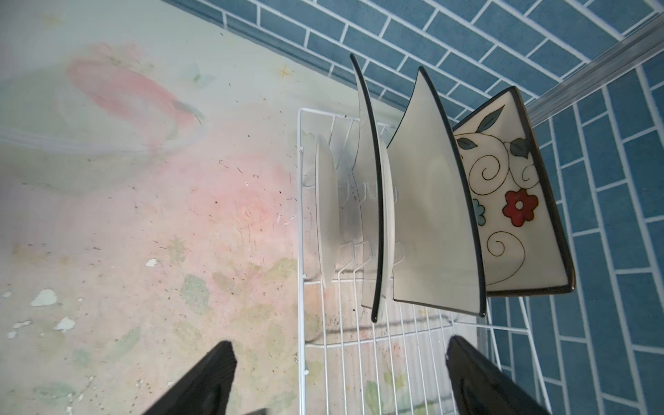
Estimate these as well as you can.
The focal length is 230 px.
In camera coordinates, pixel <609, 245> has a depth of 35 cm.
In camera coordinates, pixel <478, 154> has a depth of 31 cm.
In camera coordinates, pixel <445, 350> has a depth of 41 cm.
